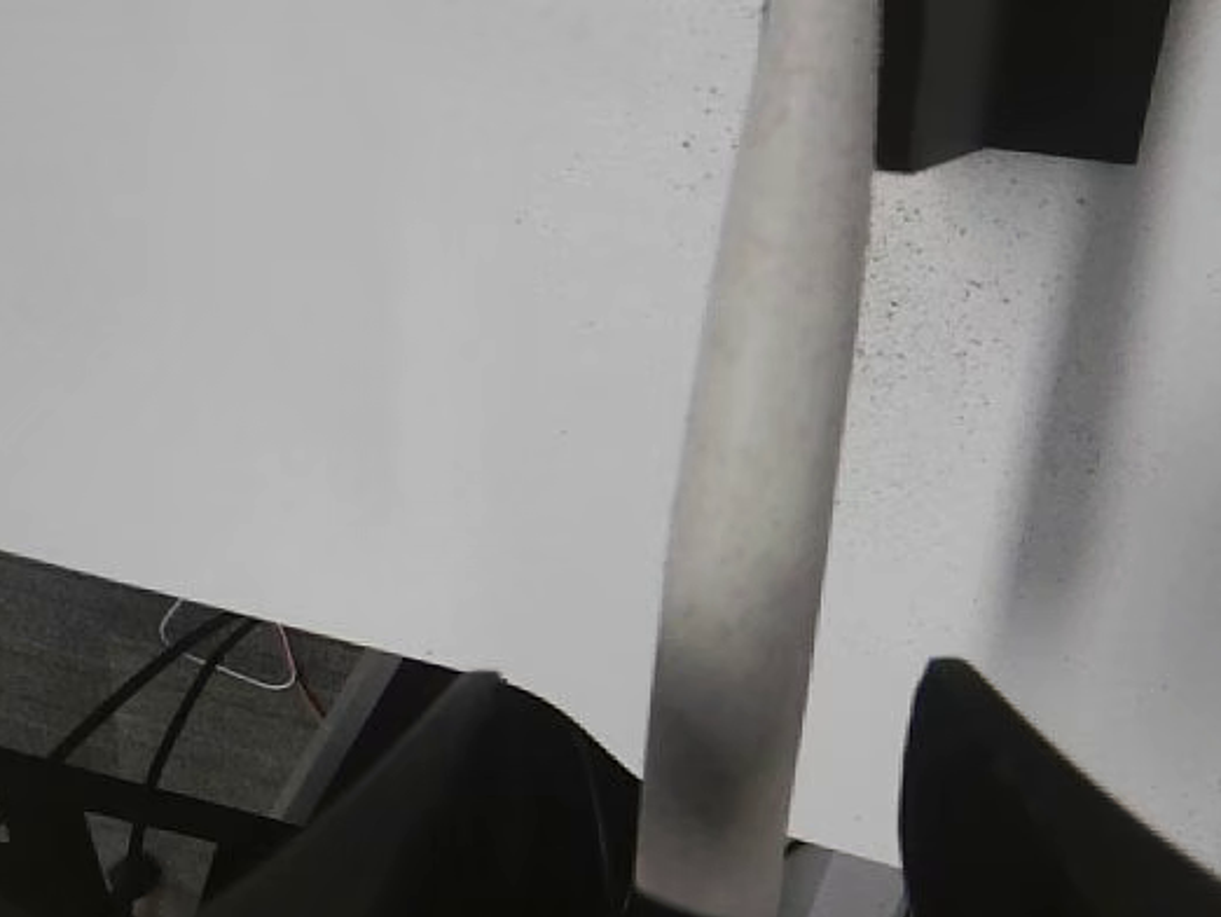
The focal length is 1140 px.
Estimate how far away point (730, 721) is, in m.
0.131
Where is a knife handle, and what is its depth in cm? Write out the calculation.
Location: (768, 422)
Endpoints: (684, 446), (837, 467)
Size in pixels = sqrt((837 - 684)^2 + (467 - 446)^2) = 154 px
Actual size: about 1.8 cm
Depth = focal length * actual size / size in pixels = 1140 * 1.8 / 154 = 13.3 cm
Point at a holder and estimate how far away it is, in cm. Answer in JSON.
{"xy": [1013, 80], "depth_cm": 23.6}
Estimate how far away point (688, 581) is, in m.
0.128
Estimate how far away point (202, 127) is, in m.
0.301
